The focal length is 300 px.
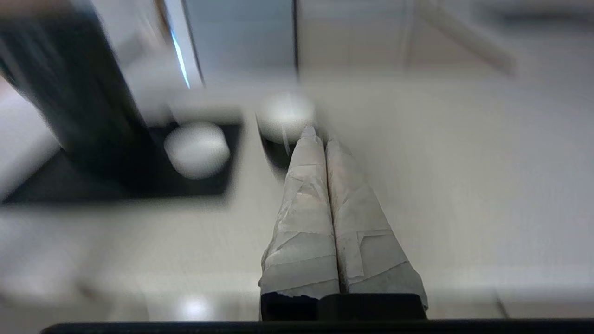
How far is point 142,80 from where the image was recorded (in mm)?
693

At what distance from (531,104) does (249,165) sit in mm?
555

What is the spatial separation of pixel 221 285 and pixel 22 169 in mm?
393

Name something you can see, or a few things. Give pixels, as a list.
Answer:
- cup (284, 117)

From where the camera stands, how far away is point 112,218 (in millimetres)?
383

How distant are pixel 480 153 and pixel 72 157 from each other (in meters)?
0.648

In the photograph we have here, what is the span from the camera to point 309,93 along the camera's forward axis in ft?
2.053

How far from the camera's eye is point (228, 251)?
345mm

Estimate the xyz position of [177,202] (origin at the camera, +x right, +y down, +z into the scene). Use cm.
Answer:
(-16.3, 4.5, 40.2)

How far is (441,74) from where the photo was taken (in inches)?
27.00

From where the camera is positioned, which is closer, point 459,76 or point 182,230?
point 182,230

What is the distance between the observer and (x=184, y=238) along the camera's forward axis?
359 millimetres

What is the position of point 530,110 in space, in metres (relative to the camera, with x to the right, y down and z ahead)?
(0.437, -0.111, 0.562)

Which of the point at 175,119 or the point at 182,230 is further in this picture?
the point at 175,119

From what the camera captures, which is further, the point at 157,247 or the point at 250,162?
the point at 250,162

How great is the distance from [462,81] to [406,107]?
19.0 cm

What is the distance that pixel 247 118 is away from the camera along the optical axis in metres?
0.556

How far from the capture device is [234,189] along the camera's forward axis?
417 mm
